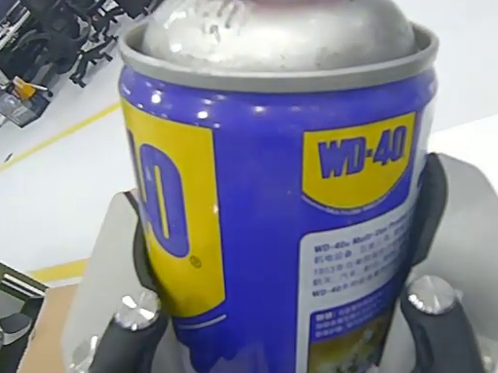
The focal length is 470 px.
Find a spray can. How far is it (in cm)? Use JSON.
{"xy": [277, 93], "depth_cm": 7.4}
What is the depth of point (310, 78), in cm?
7.2
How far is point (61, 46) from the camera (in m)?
4.478
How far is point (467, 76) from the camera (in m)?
1.618
